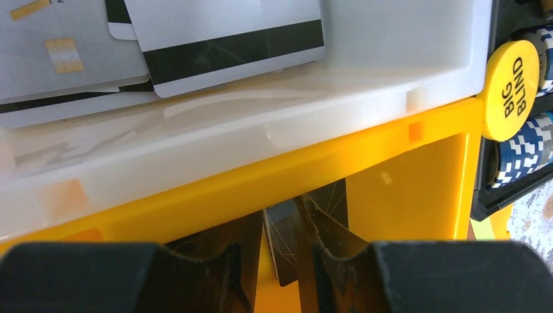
The dark card located at (281,242) and point (276,20): which one is nearer to the camera?
point (276,20)

What depth does the camera see point (319,170) at? Answer in cm. Roughly is fine.
7cm

i need the depth for the orange bin located at (404,169)
Answer in cm. Roughly is fine.
12cm

